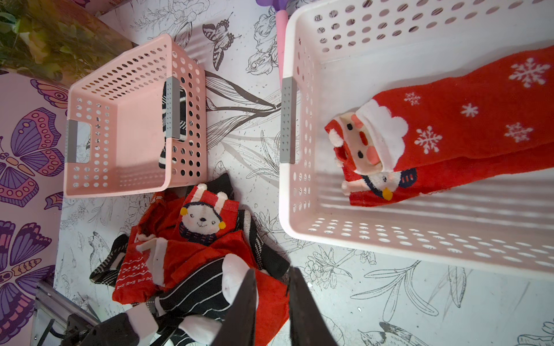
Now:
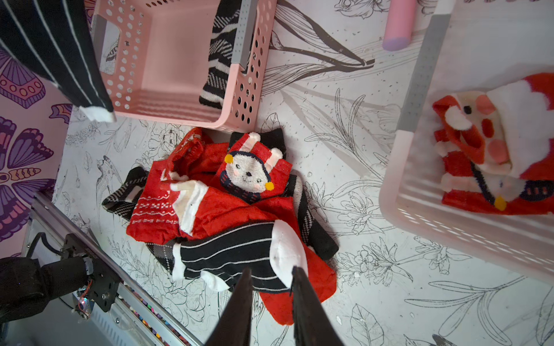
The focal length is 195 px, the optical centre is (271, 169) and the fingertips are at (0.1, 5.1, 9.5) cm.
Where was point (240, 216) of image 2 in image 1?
[198, 258]
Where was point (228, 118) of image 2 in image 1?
[171, 180]
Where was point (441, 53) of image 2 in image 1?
[322, 89]
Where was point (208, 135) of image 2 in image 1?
[173, 193]
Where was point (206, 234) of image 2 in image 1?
[174, 282]
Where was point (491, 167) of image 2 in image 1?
[364, 170]
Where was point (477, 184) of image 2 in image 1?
[366, 183]
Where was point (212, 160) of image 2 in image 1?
[173, 215]
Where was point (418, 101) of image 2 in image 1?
[286, 140]
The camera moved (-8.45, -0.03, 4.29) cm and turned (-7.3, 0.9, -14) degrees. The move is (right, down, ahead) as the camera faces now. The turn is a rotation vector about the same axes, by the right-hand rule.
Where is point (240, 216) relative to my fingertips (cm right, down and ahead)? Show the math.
In image 1: (198, 258)
Lens distortion: small
Corrected for the turn = (198, 258) rotated by (7.3, -0.9, 14) degrees = (182, 211)
Disparity in x = 182 - 240 = -58 px
Pixels from centre = 182 - 271 = -89 px
Depth = (focal length · move right - pixels from centre · move ahead) / disparity = (195 · (-8.45) - (-89) · 4.29) / (-58) = (-1647.75 - (-381.81)) / (-58) = -1265.94 / (-58) = 21.8 cm
Right of the camera ≈ -3.5 cm
Down from the camera ≈ 4.9 cm
From the fingertips = (right, down, depth) - fingertips = (-3.5, 4.9, 21.8) - (0.1, 5.1, 9.5) = (-3.6, -0.2, 12.3) cm
Between the fingers? no
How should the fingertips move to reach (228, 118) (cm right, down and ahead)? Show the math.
In image 1: (171, 180)
Lens distortion: small
Corrected for the turn = (171, 180) rotated by (7.3, -0.9, 14) degrees = (170, 130)
Disparity in x = 170 - 228 = -58 px
Pixels from centre = 170 - 271 = -101 px
Depth = (focal length · move right - pixels from centre · move ahead) / disparity = (195 · (-8.45) - (-101) · 4.29) / (-58) = (-1647.75 - (-433.29)) / (-58) = -1214.46 / (-58) = 20.9 cm
Right of the camera ≈ -4.7 cm
Down from the camera ≈ -5.1 cm
From the fingertips = (right, down, depth) - fingertips = (-4.7, -5.1, 20.9) - (0.1, 5.1, 9.5) = (-4.8, -10.2, 11.4) cm
Between the fingers? no
